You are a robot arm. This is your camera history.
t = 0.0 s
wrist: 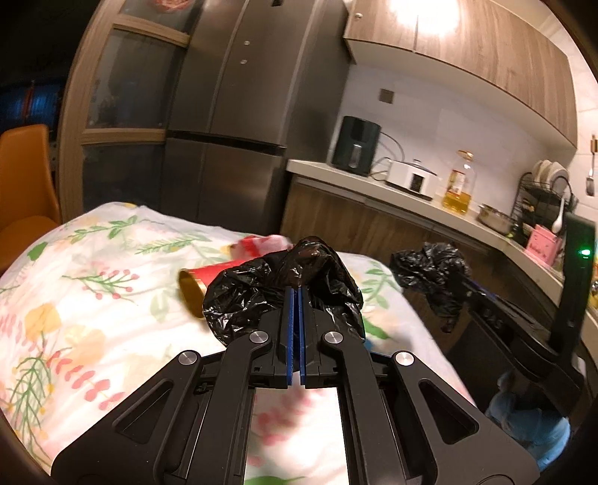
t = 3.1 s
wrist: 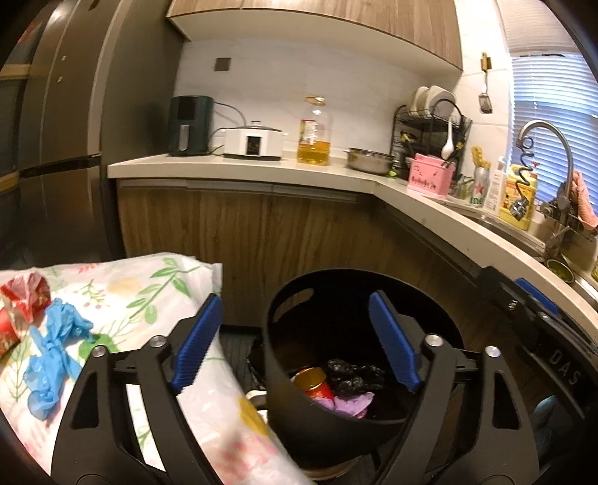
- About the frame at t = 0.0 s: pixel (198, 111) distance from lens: 86 cm
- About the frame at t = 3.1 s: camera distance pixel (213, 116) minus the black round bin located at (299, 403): 92 cm
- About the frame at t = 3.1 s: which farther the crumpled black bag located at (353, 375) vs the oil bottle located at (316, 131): the oil bottle
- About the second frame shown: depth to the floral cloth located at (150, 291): 31 cm
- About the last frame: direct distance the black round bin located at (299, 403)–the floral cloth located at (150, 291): 30 cm
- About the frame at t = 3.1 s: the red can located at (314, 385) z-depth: 31 cm
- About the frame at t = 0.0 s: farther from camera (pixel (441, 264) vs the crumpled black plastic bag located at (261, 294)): pixel (441, 264)
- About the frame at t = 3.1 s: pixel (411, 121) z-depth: 104 cm
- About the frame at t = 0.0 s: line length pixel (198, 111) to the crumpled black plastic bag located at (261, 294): 105 cm
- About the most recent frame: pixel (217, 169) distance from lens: 67 cm
